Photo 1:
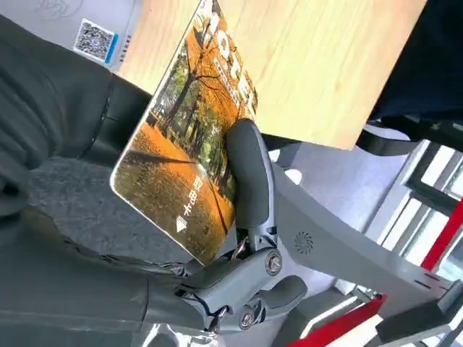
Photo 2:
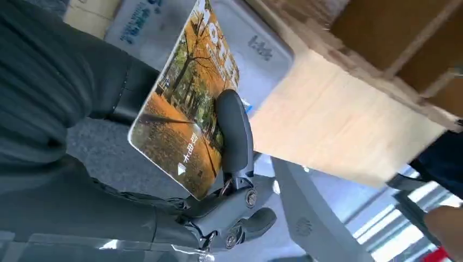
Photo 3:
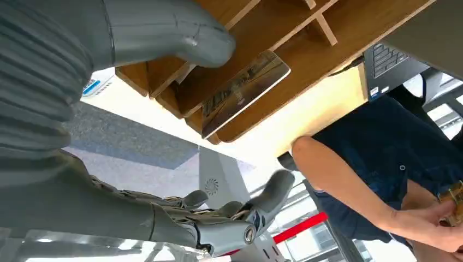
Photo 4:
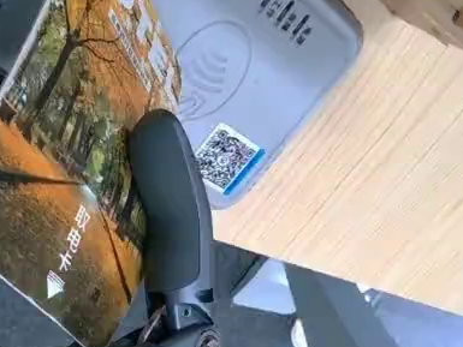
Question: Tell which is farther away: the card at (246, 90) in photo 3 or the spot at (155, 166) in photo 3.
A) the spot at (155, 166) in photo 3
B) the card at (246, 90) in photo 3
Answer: A) the spot at (155, 166) in photo 3

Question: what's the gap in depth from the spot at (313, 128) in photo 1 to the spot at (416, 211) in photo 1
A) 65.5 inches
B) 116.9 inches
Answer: B) 116.9 inches

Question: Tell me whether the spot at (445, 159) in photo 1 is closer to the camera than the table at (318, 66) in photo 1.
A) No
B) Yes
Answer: A) No

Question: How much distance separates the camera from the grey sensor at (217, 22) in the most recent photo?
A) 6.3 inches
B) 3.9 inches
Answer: A) 6.3 inches

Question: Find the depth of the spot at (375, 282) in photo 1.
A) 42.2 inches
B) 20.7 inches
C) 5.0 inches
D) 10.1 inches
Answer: A) 42.2 inches

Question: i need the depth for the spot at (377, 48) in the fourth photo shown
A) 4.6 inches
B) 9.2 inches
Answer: B) 9.2 inches

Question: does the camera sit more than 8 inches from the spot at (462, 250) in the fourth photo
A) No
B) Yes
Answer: B) Yes

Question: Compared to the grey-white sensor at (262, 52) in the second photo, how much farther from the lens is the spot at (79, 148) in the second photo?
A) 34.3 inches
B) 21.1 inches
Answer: A) 34.3 inches

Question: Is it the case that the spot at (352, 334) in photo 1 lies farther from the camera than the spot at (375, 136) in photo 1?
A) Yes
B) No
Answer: A) Yes

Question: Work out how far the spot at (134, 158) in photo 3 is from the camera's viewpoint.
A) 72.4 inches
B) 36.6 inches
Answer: A) 72.4 inches

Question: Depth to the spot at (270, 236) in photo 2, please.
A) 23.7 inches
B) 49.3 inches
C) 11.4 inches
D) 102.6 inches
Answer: D) 102.6 inches

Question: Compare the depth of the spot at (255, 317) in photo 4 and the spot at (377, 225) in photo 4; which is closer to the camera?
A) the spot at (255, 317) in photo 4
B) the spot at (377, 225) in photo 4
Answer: B) the spot at (377, 225) in photo 4

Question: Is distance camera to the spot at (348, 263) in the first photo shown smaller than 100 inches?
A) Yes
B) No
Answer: A) Yes

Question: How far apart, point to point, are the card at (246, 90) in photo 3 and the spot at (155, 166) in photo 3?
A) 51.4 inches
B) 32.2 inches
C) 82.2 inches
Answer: C) 82.2 inches

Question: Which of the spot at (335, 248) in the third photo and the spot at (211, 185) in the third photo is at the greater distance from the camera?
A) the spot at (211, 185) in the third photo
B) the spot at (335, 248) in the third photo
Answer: B) the spot at (335, 248) in the third photo

